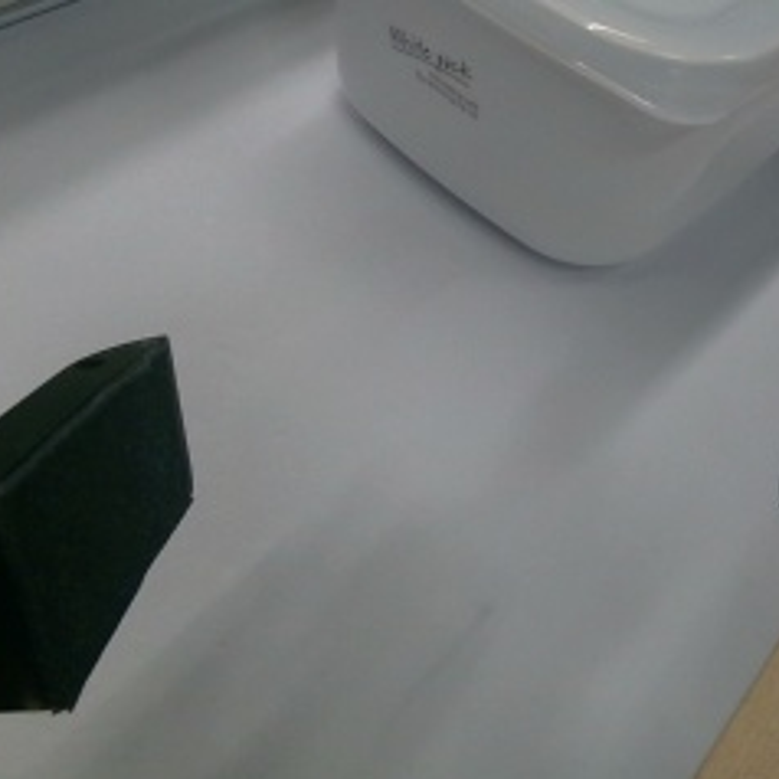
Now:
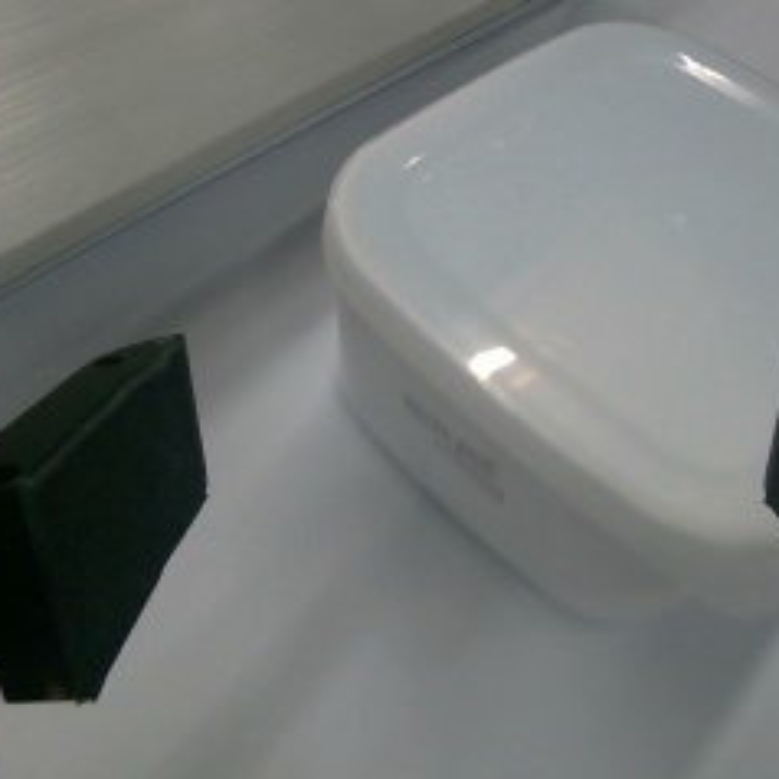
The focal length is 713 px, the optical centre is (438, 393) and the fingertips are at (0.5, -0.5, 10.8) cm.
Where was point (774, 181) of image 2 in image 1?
out of view
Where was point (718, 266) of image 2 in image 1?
out of view
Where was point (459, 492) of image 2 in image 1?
[443, 140]
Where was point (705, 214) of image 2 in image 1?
out of view
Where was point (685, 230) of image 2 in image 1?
out of view
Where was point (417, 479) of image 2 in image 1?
[407, 155]
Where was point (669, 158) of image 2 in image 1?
out of view
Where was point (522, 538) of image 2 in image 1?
[500, 168]
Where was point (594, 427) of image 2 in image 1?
out of view
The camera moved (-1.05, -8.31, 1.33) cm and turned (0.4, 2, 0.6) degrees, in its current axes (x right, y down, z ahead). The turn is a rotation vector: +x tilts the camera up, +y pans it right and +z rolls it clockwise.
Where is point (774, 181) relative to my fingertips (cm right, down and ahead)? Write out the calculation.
Same point in image 1: out of view, so can't triangulate
Depth by eye ≈ 16.1 cm
Right of the camera = (x - centre x) * depth / focal length = (774 - 438) * 16.1 / 713 = 7.6 cm
Down from the camera = (y - centre y) * depth / focal length = (181 - 393) * 16.1 / 713 = -4.8 cm
From the fingertips = (right, down, depth) - fingertips = (7.6, -4.8, 16.1) - (0.5, -0.5, 10.8) = (7.1, -4.3, 5.3) cm
Between the fingers? no
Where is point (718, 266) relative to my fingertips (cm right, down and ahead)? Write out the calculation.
Same point in image 1: out of view, so can't triangulate
Depth by eye ≈ 14.5 cm
Right of the camera = (x - centre x) * depth / focal length = (718 - 438) * 14.5 / 713 = 5.7 cm
Down from the camera = (y - centre y) * depth / focal length = (266 - 393) * 14.5 / 713 = -2.6 cm
From the fingertips = (right, down, depth) - fingertips = (5.7, -2.6, 14.5) - (0.5, -0.5, 10.8) = (5.2, -2.1, 3.7) cm
Between the fingers? no
